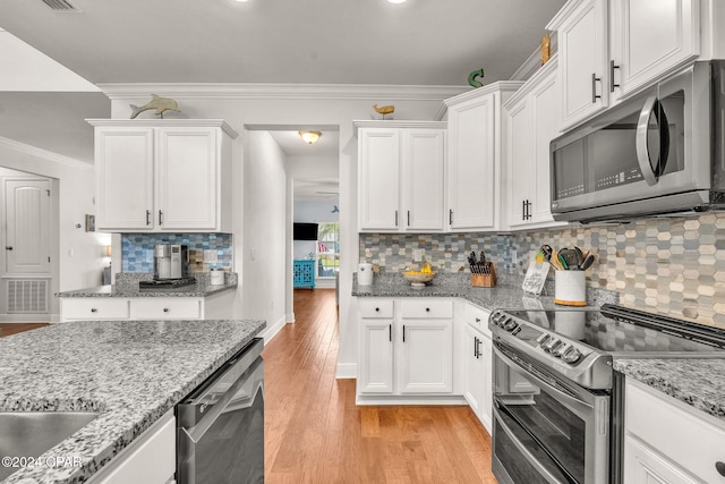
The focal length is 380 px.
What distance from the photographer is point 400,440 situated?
2.39 m

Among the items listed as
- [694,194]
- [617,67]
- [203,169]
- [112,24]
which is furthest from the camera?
[203,169]

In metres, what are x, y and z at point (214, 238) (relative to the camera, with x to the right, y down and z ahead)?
(-1.38, -0.03, 3.59)

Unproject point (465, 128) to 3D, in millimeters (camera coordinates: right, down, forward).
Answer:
(794, -878, 2973)

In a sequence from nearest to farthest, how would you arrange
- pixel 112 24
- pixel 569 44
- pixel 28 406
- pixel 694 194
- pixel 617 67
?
pixel 28 406
pixel 694 194
pixel 617 67
pixel 569 44
pixel 112 24

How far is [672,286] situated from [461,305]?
4.28ft

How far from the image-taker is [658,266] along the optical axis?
1755 millimetres

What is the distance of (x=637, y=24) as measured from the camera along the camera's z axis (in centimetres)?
142

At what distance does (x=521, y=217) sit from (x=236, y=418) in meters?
2.11

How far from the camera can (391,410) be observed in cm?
281

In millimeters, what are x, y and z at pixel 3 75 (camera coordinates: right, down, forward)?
(-3451, -1603, 3693)

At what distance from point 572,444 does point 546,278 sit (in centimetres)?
152

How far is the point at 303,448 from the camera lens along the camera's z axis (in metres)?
2.31

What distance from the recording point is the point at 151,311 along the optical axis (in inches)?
115

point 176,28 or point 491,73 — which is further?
point 491,73

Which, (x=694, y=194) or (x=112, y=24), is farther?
(x=112, y=24)

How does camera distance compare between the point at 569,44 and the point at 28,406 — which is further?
the point at 569,44

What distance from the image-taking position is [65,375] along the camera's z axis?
0.95 meters

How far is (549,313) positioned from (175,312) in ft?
8.48

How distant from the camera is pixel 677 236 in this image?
1.65 meters

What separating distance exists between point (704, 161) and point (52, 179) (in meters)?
7.87

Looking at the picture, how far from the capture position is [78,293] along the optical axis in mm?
2934

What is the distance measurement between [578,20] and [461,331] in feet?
6.45
